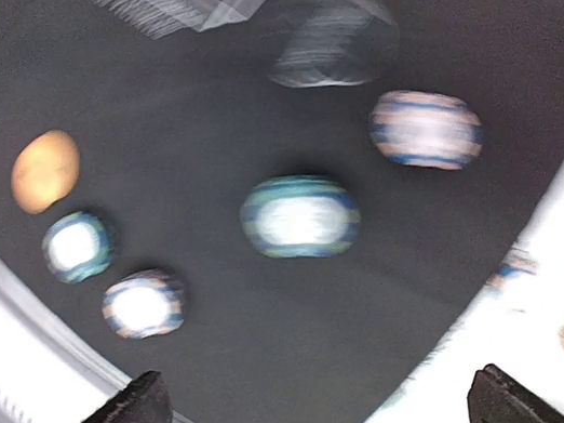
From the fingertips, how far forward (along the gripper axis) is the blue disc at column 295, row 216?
About 112 mm.
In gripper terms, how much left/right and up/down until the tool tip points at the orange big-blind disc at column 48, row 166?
Left: 190 mm / up: 21 mm.
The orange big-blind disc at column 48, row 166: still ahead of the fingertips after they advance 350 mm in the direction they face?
No.
